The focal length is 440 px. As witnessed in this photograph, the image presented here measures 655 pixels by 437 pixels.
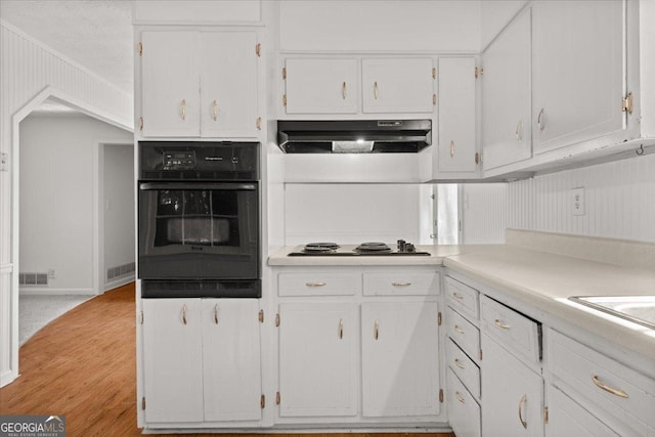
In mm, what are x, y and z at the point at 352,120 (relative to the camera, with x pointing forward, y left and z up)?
(2615, -148, 579)

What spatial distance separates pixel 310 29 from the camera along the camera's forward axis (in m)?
2.62

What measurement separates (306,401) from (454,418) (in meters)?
0.76

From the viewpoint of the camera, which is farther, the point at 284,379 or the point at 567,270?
the point at 284,379

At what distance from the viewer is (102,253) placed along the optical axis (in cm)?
634

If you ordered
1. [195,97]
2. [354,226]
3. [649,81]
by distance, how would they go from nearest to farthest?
1. [649,81]
2. [195,97]
3. [354,226]

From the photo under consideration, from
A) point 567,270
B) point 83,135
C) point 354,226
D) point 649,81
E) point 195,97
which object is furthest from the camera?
point 83,135

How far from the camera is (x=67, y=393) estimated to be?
2.85 m

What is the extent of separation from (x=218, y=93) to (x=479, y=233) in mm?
2136

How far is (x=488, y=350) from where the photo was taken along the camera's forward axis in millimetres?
1698

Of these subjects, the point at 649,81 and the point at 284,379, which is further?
the point at 284,379

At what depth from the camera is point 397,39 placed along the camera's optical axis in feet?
8.65

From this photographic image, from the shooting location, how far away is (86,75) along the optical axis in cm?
431

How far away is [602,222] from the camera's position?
1.97 metres

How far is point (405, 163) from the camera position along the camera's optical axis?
3006 mm

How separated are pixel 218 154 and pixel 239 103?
285 millimetres

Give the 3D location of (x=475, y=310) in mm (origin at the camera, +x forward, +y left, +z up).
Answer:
(1844, -615, -383)

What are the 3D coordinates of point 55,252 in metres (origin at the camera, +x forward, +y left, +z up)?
(6.21, 3.81, -0.47)

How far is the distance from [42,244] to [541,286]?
6738 mm

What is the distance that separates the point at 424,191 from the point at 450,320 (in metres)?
1.13

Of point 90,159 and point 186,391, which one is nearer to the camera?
point 186,391

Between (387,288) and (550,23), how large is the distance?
4.65 feet

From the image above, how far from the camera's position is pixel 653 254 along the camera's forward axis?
168cm
